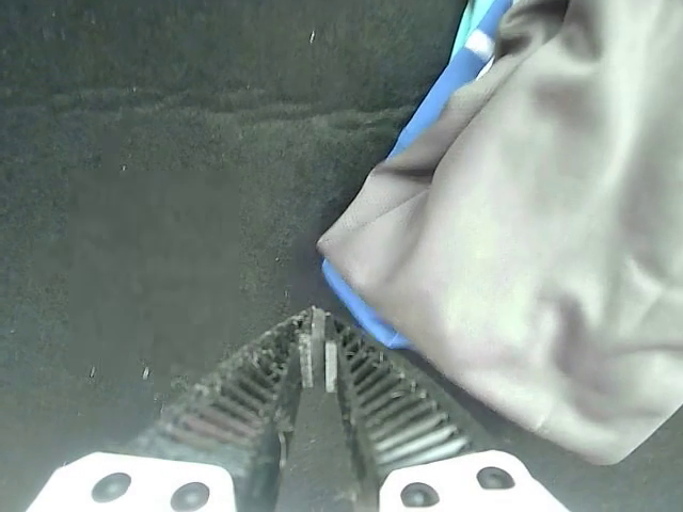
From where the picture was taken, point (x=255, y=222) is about 23.6 centimetres away.
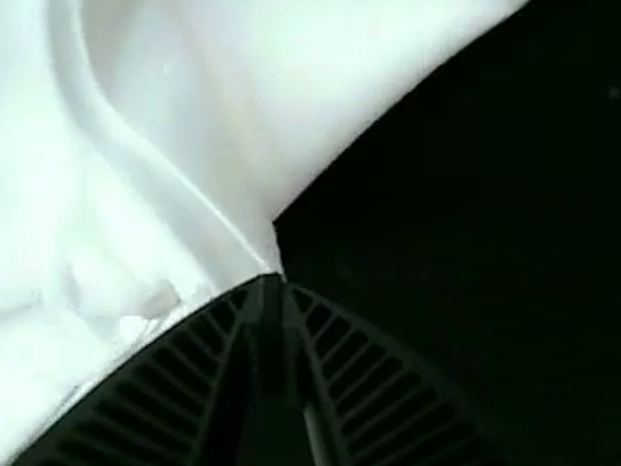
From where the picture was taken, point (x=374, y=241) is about 19.6 centimetres away.
